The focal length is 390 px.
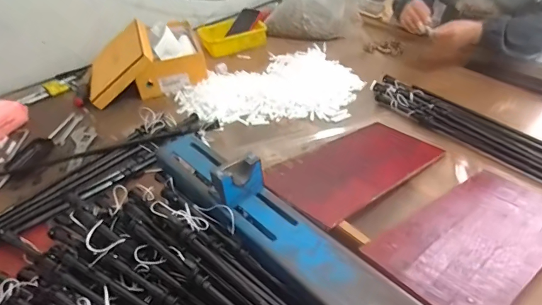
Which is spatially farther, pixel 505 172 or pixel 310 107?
pixel 310 107

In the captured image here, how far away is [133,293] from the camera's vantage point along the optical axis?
1.674 ft

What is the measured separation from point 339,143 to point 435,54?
1.538 ft

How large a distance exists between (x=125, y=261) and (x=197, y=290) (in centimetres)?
12.0

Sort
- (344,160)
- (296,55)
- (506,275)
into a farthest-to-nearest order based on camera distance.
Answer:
1. (296,55)
2. (344,160)
3. (506,275)

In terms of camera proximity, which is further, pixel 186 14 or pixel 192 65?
pixel 186 14

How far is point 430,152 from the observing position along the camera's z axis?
75.9cm

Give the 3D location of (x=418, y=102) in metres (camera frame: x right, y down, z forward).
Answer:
(0.345, -0.118, 0.892)

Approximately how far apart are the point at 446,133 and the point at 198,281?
602 millimetres

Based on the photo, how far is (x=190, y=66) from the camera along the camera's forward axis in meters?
1.10

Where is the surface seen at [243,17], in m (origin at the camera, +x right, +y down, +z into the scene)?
(-0.092, -0.461, 1.335)

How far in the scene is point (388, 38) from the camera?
124.8 cm

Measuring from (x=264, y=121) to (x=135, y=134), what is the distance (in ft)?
0.98

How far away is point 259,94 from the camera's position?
1018mm

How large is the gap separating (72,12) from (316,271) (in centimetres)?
146.3

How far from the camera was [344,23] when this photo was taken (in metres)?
1.32

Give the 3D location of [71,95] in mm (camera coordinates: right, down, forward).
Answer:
(-574, -163, 1159)

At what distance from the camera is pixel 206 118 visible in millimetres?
973

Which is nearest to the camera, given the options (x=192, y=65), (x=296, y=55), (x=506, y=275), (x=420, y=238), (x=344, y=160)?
(x=506, y=275)

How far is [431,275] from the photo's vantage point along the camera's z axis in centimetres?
47.4

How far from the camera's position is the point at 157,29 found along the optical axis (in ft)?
4.02

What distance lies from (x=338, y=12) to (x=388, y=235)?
0.97m

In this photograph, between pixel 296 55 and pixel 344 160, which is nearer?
pixel 344 160
